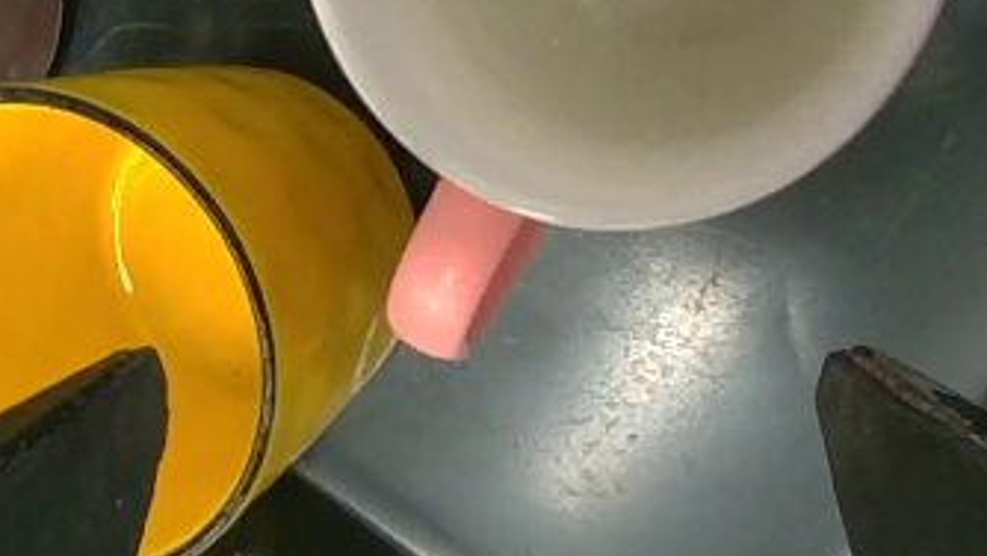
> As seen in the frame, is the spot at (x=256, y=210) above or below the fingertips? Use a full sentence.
In the frame, the spot at (x=256, y=210) is above the fingertips.
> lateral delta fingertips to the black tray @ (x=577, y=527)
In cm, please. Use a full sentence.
In the left-right direction, the black tray @ (x=577, y=527) is displaced from the claw by 1.9 cm right.
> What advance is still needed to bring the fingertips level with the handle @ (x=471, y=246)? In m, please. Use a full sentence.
The gripper's remaining advance to be level with the handle @ (x=471, y=246) is 0.024 m.
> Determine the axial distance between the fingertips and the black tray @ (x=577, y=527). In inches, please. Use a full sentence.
Along the gripper's pointing direction, the black tray @ (x=577, y=527) lies ahead of the fingertips by 1.5 in.
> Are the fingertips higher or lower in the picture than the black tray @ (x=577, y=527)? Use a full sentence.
In the picture, the fingertips appear higher than the black tray @ (x=577, y=527).
